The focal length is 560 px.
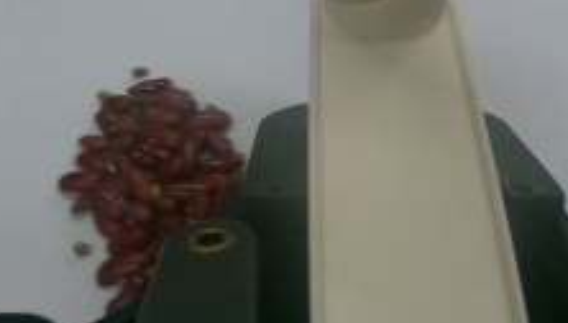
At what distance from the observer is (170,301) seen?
65 millimetres

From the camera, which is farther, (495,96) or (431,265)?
(495,96)

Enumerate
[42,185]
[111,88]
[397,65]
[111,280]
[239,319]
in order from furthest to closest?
[111,88] > [42,185] > [111,280] > [397,65] > [239,319]

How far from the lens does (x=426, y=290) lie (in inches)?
2.66

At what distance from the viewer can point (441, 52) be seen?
0.088 m

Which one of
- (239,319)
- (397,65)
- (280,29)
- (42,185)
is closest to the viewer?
(239,319)

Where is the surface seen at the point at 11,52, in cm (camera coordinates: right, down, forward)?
(-11.4, -4.6, 24.5)

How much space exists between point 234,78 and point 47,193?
0.266 ft

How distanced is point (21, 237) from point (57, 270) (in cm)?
1.9

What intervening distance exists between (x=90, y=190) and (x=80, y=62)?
0.239 feet

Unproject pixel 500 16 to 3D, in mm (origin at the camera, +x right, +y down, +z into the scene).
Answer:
(99, -66, 246)

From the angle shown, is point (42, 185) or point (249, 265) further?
point (42, 185)

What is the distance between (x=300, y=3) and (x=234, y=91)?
0.214ft

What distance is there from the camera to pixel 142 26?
0.253 m

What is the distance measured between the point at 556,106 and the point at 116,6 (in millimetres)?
198

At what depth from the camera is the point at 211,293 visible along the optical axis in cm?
6.5

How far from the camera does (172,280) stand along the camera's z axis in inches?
2.70

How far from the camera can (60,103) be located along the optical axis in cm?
22.3

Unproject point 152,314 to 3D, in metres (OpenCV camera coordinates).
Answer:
(-0.014, 0.017, 0.063)

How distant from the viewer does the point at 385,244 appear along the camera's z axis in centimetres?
7.1

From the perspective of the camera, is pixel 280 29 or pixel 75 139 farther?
pixel 280 29

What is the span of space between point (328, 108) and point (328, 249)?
0.91 inches

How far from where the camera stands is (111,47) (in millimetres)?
245
